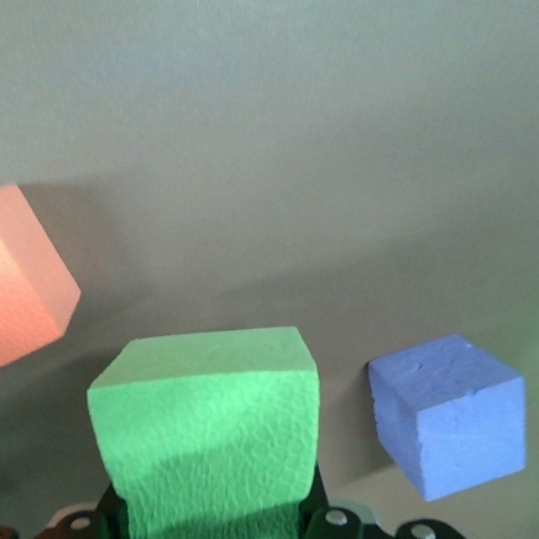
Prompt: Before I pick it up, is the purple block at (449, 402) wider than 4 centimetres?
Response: Yes

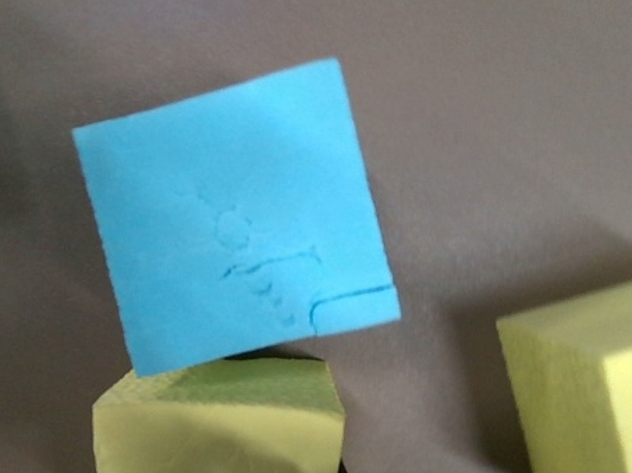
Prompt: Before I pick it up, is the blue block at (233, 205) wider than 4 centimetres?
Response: Yes

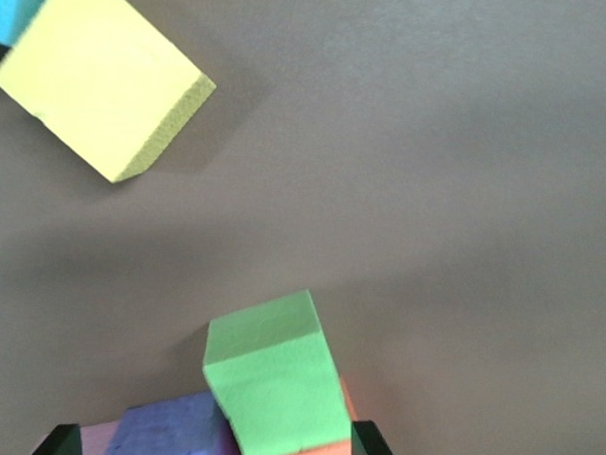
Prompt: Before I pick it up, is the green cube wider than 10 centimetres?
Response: No

